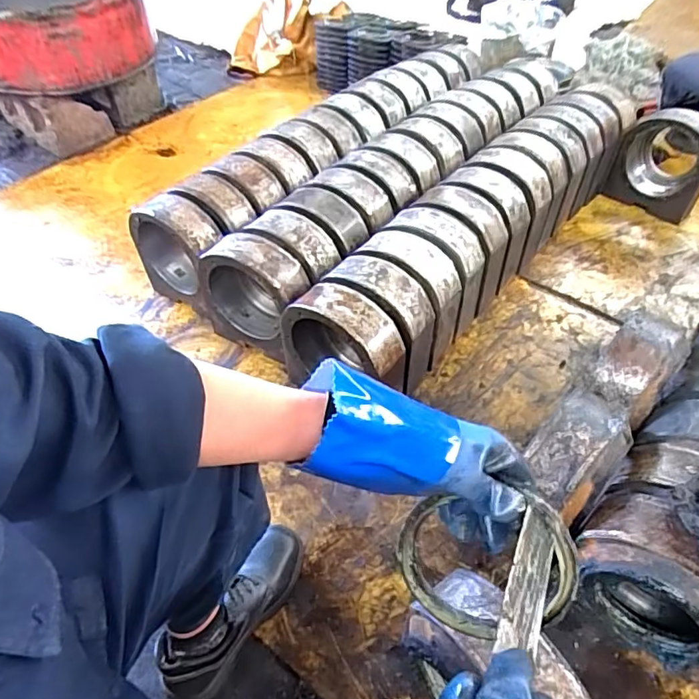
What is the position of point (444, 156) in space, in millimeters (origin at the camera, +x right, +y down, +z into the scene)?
(234, -462, 1327)

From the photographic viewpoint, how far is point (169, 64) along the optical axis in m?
2.202

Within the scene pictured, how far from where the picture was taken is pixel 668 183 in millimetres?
1469

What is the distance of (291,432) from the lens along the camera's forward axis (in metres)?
0.398

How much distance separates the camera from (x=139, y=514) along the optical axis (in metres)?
0.422

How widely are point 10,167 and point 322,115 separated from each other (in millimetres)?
1021

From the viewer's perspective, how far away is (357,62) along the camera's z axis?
78.71 inches

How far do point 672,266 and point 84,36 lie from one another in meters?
1.655

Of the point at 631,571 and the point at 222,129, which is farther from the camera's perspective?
the point at 222,129

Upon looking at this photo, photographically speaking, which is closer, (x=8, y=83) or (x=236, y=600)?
(x=236, y=600)

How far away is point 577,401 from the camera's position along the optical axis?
29.06 inches

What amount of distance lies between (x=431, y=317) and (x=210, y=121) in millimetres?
1280

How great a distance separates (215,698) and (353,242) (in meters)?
0.854

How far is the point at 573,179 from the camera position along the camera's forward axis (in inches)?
52.31

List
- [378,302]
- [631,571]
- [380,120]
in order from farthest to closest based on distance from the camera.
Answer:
1. [380,120]
2. [378,302]
3. [631,571]

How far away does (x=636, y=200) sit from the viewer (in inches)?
59.93

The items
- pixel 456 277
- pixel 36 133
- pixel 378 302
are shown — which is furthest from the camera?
pixel 36 133

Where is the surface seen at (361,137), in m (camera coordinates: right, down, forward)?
(0.032, -0.532, 1.400)

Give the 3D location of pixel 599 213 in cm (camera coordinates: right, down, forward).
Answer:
(69.6, -37.1, 149.2)

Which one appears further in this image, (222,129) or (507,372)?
(222,129)

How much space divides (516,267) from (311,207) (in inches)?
20.71

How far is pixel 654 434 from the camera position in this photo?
749 millimetres

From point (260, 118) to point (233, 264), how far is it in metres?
1.097
